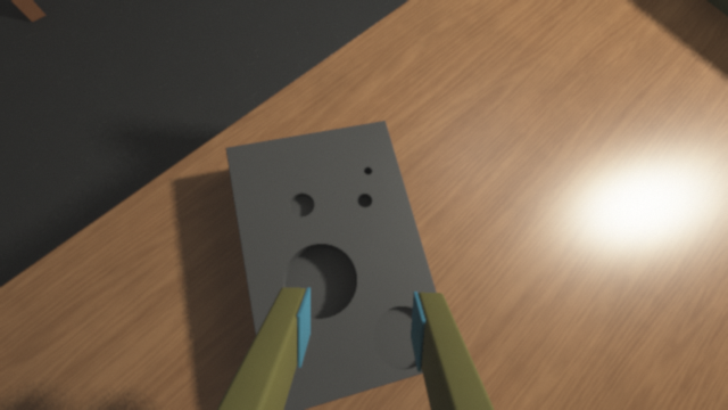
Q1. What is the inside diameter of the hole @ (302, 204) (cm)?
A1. 2

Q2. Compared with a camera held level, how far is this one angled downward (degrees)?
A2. 72

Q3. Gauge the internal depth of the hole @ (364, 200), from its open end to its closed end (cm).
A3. 1

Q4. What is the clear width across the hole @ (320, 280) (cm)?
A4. 5

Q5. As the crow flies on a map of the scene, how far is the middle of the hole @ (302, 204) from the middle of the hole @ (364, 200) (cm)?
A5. 5

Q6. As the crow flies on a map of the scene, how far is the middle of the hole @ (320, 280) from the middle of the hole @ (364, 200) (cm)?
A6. 7

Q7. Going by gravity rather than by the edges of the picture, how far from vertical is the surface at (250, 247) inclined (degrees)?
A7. 90

